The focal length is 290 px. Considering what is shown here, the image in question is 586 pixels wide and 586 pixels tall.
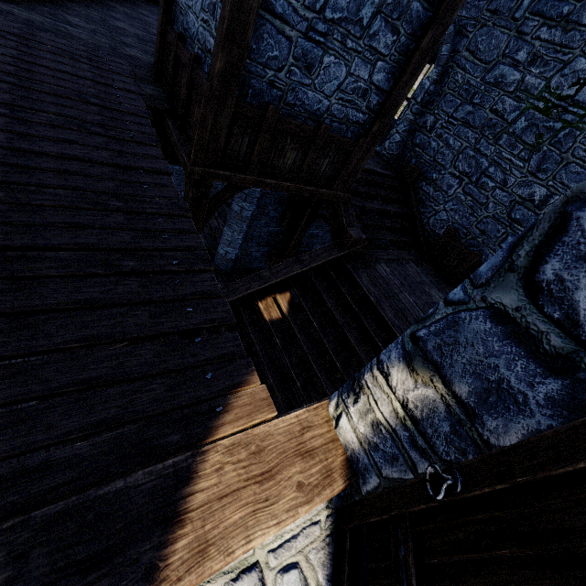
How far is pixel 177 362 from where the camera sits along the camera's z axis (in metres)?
2.03

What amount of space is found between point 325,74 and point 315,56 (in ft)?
1.01

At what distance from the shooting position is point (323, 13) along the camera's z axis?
374 centimetres

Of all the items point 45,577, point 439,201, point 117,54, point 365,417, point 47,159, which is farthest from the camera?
point 439,201

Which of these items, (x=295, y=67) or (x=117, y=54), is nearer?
(x=295, y=67)

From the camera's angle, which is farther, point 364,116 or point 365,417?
point 364,116

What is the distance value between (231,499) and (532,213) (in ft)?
26.0

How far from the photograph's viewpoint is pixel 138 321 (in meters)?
2.11

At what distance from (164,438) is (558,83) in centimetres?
903

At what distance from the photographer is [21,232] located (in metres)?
2.20

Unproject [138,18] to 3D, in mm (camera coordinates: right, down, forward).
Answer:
(-4513, -8021, 8570)

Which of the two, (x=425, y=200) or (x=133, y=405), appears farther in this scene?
(x=425, y=200)

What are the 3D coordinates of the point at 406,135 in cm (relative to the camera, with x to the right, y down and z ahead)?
(335, -464, 861)

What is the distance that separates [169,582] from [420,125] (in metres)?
10.1

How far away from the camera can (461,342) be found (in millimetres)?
1399

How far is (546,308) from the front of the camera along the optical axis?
1133 millimetres

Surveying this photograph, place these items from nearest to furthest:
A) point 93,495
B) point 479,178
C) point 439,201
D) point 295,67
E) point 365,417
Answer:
point 93,495
point 365,417
point 295,67
point 479,178
point 439,201

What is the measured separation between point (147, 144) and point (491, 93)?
774 centimetres

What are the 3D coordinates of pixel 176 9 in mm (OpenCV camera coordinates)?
(-2056, -4991, 5160)

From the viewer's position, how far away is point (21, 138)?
9.40 feet

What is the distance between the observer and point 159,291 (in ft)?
7.74

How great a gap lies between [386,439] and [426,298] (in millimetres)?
5597

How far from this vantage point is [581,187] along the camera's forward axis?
1.08 meters
